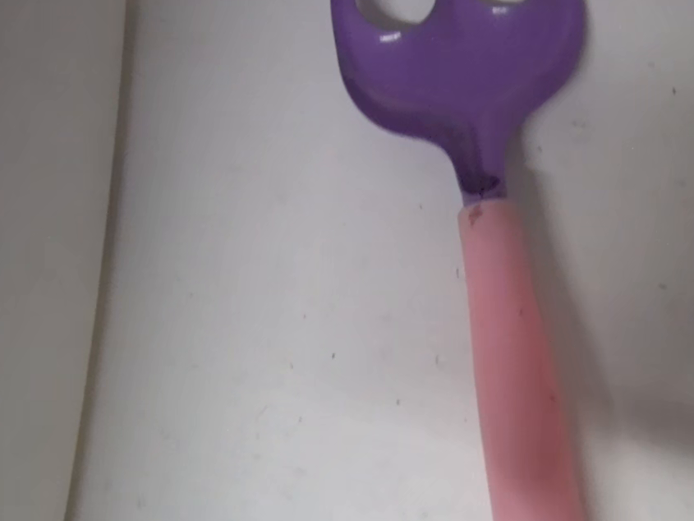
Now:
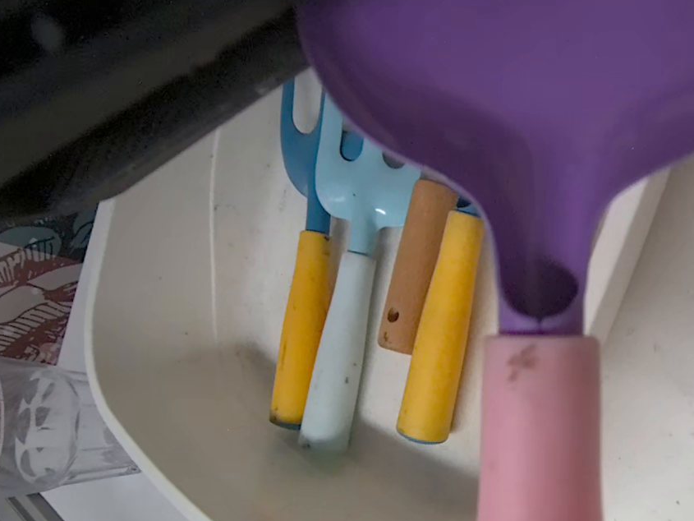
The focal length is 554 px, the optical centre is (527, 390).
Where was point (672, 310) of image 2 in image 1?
[148, 454]
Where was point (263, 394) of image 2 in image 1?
out of view
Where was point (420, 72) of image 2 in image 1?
moved
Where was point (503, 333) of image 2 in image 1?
moved
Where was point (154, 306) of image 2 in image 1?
out of view
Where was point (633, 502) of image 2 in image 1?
out of view
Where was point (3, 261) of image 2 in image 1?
out of view
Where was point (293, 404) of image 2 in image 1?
out of view
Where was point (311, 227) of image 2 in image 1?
out of view
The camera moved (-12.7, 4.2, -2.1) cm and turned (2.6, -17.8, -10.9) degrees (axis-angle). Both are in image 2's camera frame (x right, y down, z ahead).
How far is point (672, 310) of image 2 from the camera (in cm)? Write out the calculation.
In image 1: (148, 454)
Lens distortion: small
With the camera's turn undone = (148, 454) rotated by (-2.6, 17.8, 10.9) degrees = (354, 421)
Disparity in x = 354 - 672 = -318 px
Pixels from centre = 354 - 527 = -173 px
Depth = (focal length * move right - pixels from centre * move ahead) / disparity = (554 * (-12.7) - (-173) * (-2.1)) / (-318) = (-7035.8 - 363.3) / (-318) = -7399.1 / (-318) = 23.3 cm
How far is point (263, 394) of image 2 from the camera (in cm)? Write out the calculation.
In image 1: out of view, so can't triangulate
Depth by eye ~ 32.6 cm
